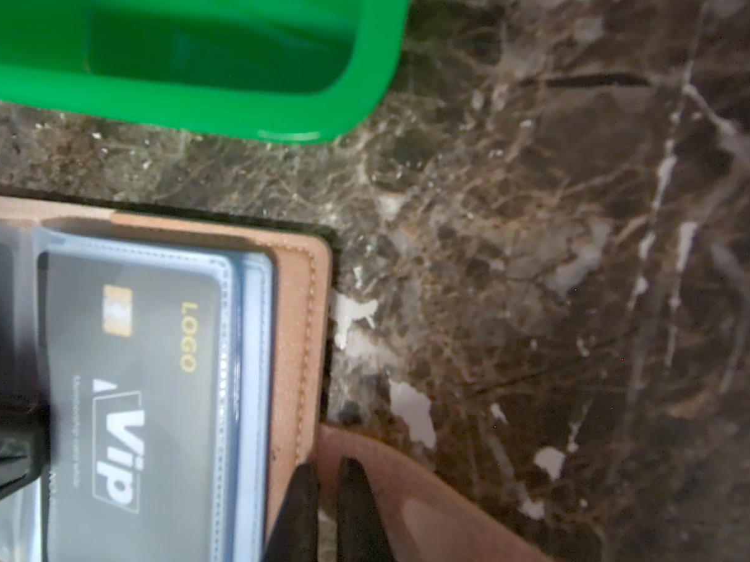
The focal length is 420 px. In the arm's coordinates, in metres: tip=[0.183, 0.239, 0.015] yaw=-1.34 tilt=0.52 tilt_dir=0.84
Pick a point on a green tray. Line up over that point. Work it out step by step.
Green tray: pixel (239, 57)
Where the gripper would land: (326, 470)
Offset right in the image ≈ -0.019 m
Offset up in the image ≈ 0.092 m
Image right, in the arm's axes = (cos(yaw), sin(yaw)) = (cos(-1.34), sin(-1.34)) = (0.229, -0.973)
Image up, in the arm's axes = (-sin(yaw), cos(yaw)) = (0.973, 0.229)
Move = offset right × image right + offset up × image up = -0.019 × (0.229, -0.973) + 0.092 × (0.973, 0.229) = (0.085, 0.040) m
Goal = tip + move = (0.183, 0.239) + (0.085, 0.040) = (0.268, 0.279) m
Length of the move = √(0.085² + 0.040²) = 0.094 m
Lined up before the move (within 0.02 m)? 0.094 ≥ 0.02, so no
